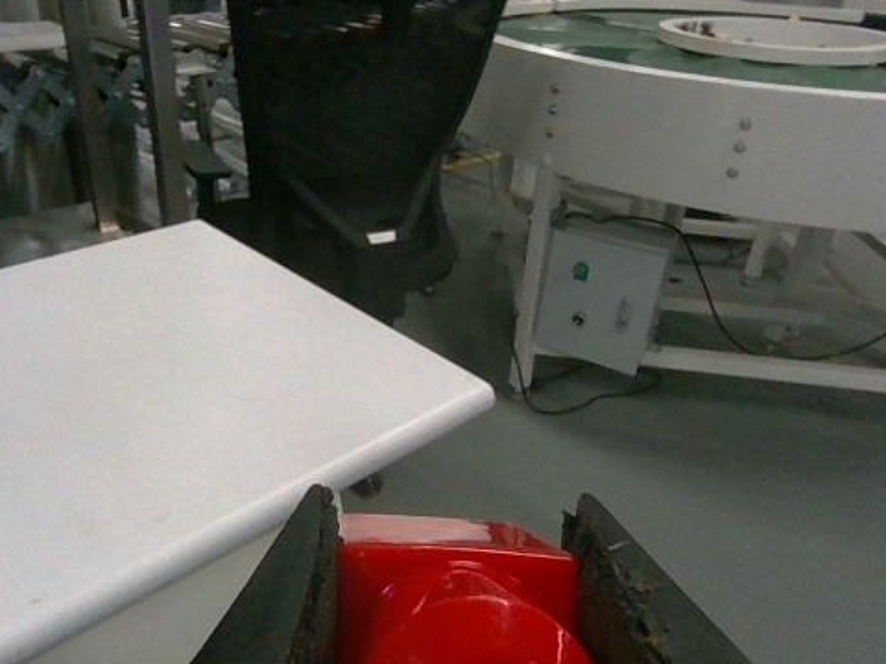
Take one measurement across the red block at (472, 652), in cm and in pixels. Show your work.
True span ≈ 2.7 cm
Edge pixels: (337, 646), (591, 659)
Span in the image = √((591 − 337)² + (659 − 646)²) = 254 px
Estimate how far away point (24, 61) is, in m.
1.655
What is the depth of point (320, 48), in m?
1.191
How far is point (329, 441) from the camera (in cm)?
54.7
